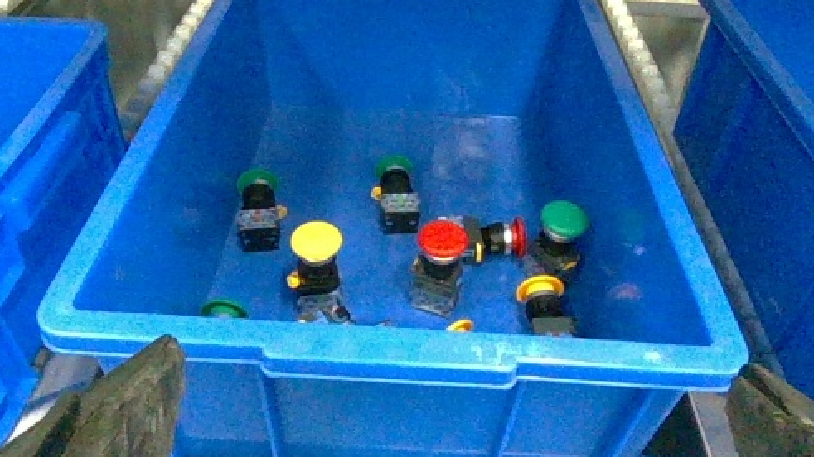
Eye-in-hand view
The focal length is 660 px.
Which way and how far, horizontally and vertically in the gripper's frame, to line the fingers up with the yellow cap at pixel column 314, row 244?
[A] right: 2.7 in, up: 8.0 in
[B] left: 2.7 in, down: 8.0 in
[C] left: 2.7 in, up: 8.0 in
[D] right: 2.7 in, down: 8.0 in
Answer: B
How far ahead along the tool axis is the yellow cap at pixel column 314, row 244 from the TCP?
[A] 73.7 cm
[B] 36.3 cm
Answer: B
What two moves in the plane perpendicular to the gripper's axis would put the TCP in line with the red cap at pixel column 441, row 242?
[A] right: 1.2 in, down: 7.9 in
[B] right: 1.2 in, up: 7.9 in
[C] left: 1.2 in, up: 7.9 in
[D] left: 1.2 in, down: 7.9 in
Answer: A
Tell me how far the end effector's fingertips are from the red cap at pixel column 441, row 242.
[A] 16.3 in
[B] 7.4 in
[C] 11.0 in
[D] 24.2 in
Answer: A
